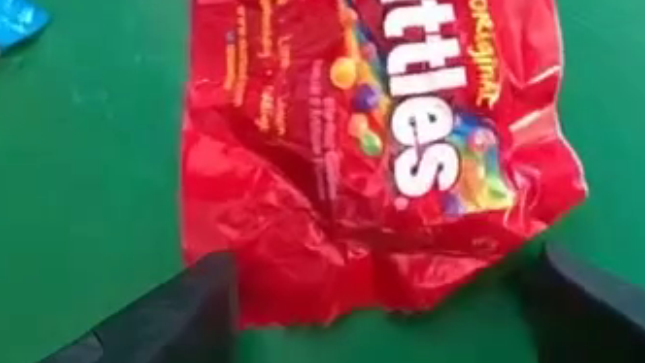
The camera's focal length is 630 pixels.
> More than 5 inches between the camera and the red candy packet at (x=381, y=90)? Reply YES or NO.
NO.
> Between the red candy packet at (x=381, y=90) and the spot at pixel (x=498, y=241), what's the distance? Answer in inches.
1.2
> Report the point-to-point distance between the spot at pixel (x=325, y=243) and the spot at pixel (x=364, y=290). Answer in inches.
0.4
